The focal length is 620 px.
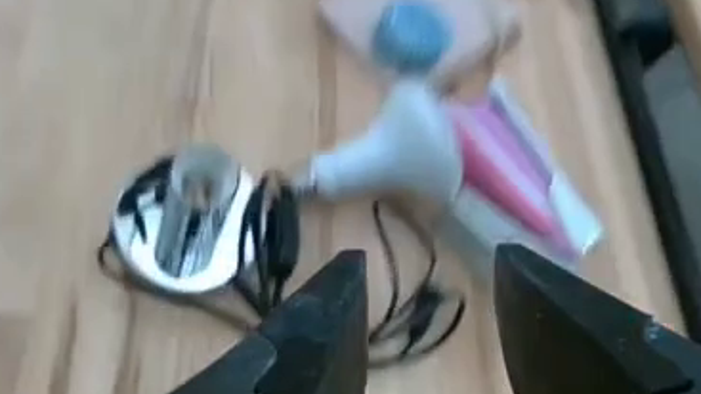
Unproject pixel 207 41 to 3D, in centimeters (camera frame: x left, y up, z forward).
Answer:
(10.7, 11.7, 46.9)

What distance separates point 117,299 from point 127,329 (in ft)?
0.063

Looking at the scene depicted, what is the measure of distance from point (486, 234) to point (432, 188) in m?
0.058

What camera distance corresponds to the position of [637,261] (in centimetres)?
51.4

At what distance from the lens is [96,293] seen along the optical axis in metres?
0.368

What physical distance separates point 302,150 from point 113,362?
0.189 m

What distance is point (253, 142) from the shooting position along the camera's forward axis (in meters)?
0.446

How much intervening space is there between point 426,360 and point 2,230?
0.893 ft

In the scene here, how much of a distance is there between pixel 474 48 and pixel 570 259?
0.643 feet

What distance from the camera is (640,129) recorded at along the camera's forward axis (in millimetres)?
571

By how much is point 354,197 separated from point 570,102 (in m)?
0.247

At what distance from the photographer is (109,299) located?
37.0cm

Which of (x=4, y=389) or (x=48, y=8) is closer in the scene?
(x=4, y=389)

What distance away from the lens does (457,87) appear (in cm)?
52.8

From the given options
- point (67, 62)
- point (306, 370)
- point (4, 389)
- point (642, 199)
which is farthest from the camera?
point (642, 199)

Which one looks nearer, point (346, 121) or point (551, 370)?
point (551, 370)

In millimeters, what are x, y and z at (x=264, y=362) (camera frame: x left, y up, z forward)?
(9, -18, 68)

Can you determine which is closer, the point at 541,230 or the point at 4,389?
the point at 4,389

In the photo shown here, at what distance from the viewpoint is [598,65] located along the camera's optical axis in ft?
1.988

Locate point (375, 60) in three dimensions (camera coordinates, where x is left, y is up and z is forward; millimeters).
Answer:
(-21, 111, 507)

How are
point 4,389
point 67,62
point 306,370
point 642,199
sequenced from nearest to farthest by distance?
point 306,370 → point 4,389 → point 67,62 → point 642,199

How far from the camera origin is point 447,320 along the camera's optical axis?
43.8cm

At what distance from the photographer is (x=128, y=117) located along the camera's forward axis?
1.384 feet
